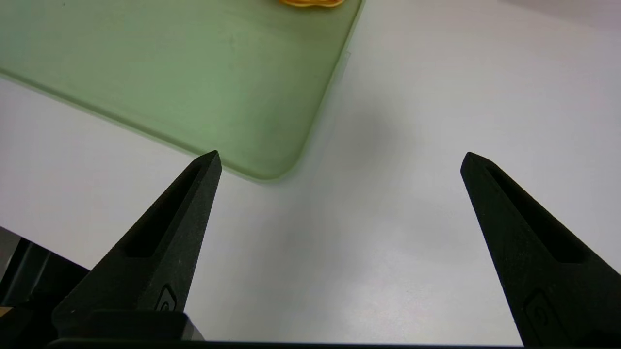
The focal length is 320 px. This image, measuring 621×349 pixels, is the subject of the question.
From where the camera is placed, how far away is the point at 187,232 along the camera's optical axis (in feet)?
0.285

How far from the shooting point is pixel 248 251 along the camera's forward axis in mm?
285

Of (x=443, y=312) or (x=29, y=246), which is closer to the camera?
(x=443, y=312)

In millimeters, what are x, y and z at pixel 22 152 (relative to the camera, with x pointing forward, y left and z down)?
(318, 296, -24)

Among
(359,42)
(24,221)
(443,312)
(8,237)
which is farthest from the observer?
(8,237)

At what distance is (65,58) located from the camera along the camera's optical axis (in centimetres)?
31.8

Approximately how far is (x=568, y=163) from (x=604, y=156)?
0.028 m

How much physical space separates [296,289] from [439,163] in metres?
0.167

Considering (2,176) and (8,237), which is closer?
(2,176)

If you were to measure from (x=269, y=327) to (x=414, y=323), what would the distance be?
0.125 meters

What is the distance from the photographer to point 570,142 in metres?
0.262

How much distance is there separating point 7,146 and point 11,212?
0.224 feet

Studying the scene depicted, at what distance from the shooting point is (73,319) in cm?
5.7

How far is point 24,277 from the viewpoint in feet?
1.420

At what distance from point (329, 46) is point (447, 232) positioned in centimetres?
19.6

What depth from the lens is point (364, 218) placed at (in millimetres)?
276

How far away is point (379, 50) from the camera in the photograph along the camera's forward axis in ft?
0.935

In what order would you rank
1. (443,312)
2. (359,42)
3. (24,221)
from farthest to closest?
(24,221)
(359,42)
(443,312)

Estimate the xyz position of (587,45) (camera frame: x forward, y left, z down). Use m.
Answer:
(0.266, -0.234, -0.112)

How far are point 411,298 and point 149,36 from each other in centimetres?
34.7

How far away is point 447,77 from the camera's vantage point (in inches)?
10.89

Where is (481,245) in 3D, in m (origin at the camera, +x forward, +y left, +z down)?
(0.263, -0.141, 0.058)
